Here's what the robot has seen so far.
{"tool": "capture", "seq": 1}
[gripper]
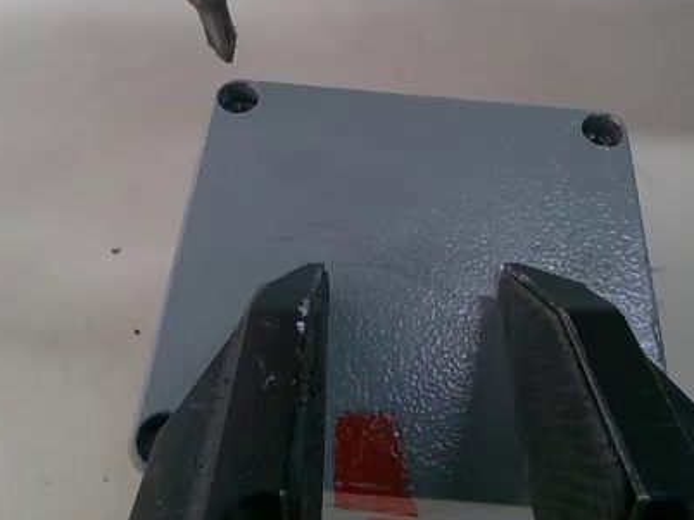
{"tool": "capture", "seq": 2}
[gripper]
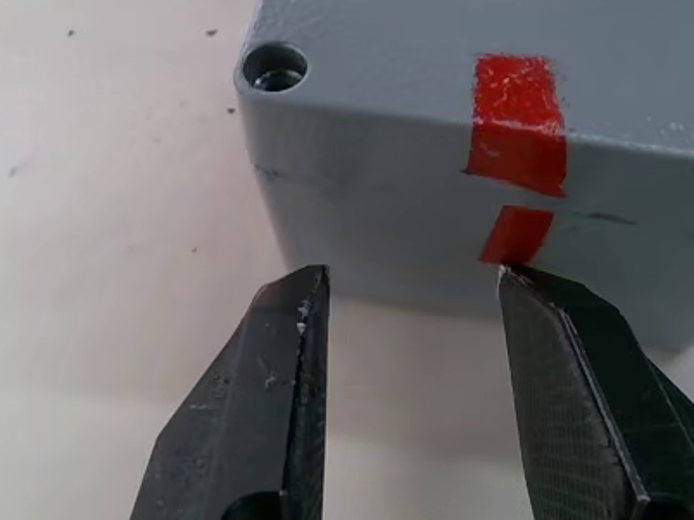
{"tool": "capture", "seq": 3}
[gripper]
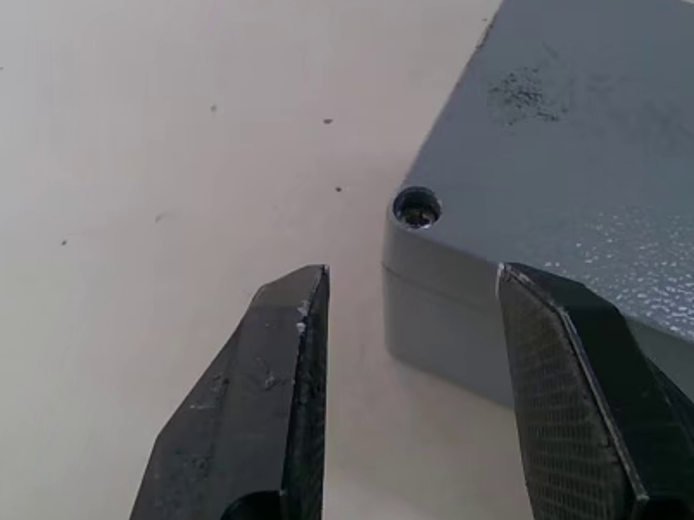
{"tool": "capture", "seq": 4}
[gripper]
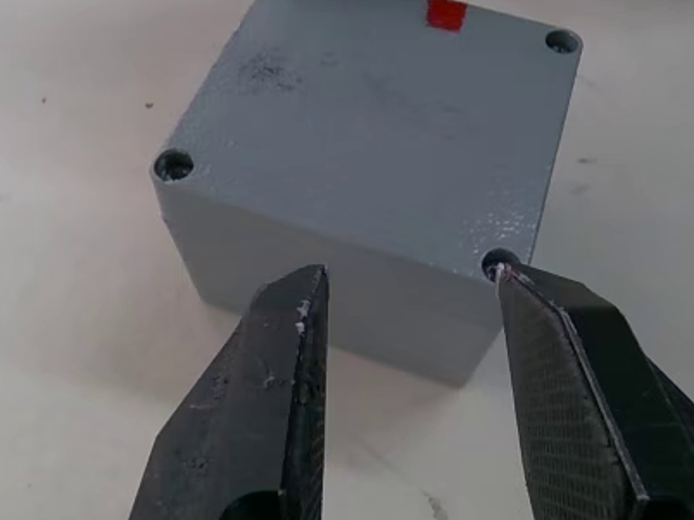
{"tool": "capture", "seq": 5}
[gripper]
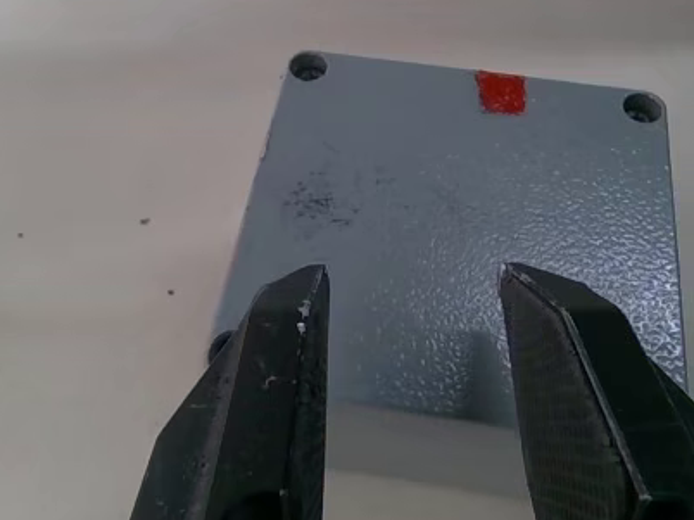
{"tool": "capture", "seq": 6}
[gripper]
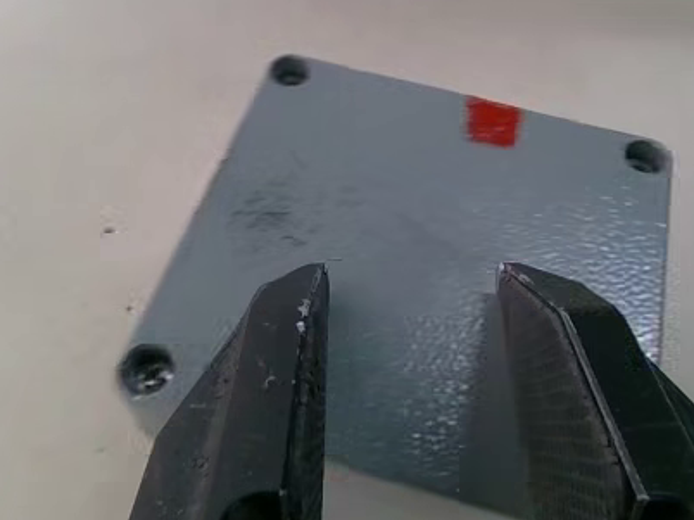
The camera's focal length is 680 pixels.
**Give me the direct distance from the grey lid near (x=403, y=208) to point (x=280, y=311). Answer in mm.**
Roughly 35 mm.

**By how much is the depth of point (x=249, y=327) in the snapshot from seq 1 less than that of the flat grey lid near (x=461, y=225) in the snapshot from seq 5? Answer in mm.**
36 mm.

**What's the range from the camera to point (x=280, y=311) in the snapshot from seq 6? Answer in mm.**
Roughly 82 mm.

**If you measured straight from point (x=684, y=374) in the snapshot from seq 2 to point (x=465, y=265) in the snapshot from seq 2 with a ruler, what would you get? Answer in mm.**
Roughly 43 mm.

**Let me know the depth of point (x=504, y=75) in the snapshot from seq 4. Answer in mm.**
Roughly 139 mm.

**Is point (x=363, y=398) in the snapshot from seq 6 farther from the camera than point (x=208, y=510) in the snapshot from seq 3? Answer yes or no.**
Yes.

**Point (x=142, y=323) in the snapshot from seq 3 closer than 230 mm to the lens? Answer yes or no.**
Yes.

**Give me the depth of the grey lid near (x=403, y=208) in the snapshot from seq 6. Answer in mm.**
Roughly 108 mm.

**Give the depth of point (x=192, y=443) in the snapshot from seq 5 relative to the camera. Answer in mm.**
Roughly 65 mm.

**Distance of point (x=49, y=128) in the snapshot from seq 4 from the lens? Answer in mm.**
Roughly 198 mm.

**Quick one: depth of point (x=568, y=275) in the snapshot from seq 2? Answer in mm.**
Roughly 95 mm.

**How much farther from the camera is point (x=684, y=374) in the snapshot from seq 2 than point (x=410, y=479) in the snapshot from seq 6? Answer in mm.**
24 mm.

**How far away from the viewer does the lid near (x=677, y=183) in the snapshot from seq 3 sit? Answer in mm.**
Roughly 105 mm.

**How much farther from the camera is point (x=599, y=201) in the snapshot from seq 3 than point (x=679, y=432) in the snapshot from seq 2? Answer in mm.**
41 mm.

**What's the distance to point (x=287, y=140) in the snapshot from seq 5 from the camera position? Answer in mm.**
Roughly 122 mm.

